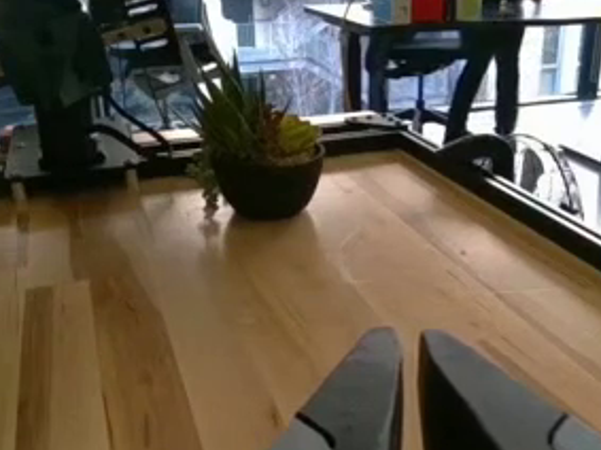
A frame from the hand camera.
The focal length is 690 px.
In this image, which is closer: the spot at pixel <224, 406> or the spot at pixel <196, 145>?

The spot at pixel <224, 406>

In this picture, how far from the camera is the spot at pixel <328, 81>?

387 centimeters

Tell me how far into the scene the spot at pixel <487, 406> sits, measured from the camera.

8 centimeters

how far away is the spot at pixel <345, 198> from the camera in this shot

67 centimeters

